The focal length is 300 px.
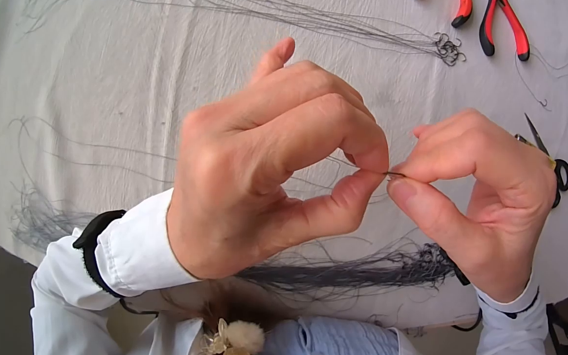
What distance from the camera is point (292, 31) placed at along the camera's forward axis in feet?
0.77

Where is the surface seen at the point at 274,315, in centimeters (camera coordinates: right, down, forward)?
(-1.4, 13.9, 28.2)

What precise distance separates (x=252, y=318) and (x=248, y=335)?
0.311 ft

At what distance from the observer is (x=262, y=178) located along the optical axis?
0.09m

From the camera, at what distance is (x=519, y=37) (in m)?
0.23

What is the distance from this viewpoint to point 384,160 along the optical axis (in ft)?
0.37

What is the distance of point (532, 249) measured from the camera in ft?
0.35

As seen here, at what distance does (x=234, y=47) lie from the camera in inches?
9.32

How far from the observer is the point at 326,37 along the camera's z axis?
23.6 cm

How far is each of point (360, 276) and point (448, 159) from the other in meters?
0.20

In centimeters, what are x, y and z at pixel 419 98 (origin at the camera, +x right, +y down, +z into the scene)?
(12.3, -7.2, 24.9)

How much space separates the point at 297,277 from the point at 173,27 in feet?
0.83

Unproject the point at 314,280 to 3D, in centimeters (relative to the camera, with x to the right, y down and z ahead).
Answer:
(2.6, 9.8, 27.3)

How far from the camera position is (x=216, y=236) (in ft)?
0.37

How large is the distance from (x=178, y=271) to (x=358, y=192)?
93 millimetres

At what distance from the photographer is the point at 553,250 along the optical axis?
0.29m
